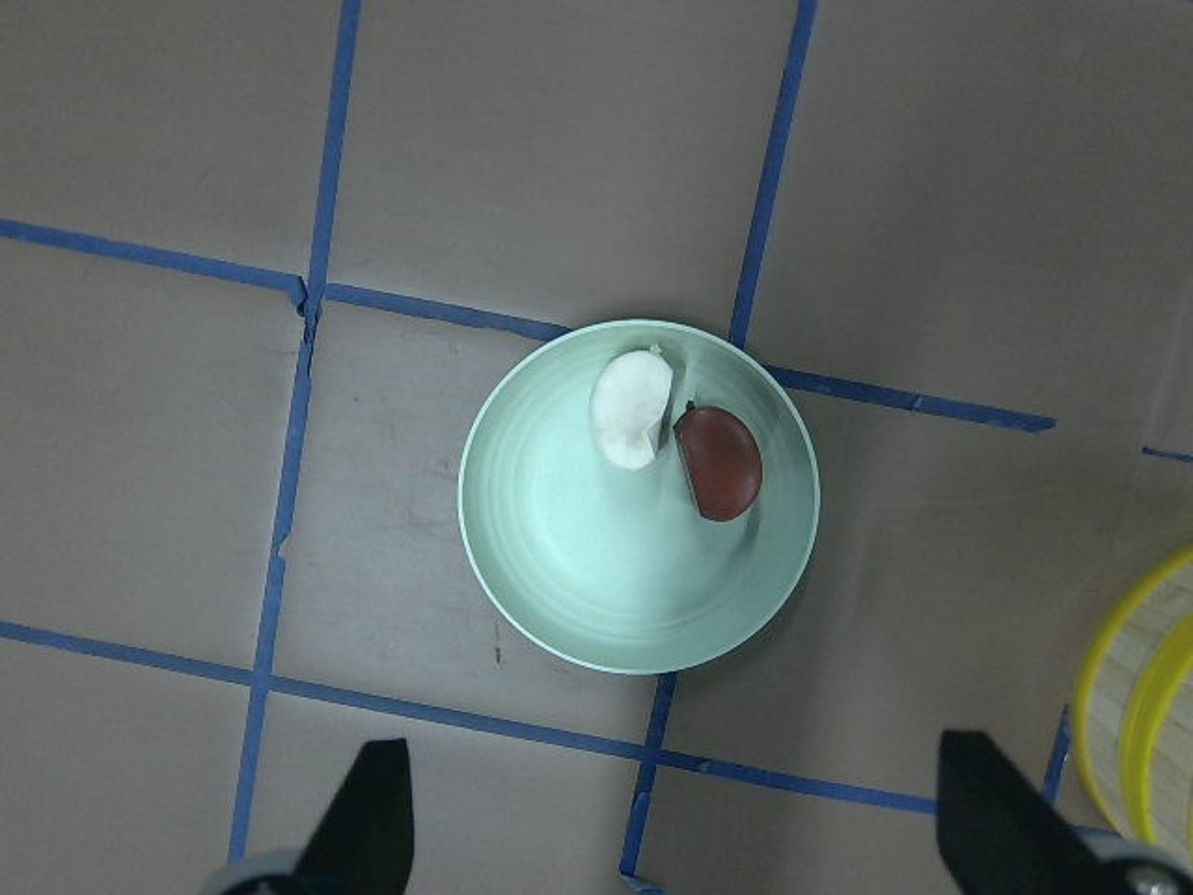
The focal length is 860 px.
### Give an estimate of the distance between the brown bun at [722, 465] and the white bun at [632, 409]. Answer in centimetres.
~5.6 centimetres.

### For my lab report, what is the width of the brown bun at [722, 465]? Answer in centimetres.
~4.0 centimetres.

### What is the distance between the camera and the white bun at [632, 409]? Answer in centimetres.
~45.8 centimetres.

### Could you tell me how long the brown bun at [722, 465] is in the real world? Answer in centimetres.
~6.1 centimetres.

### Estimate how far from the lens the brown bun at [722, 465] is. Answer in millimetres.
~459 millimetres.

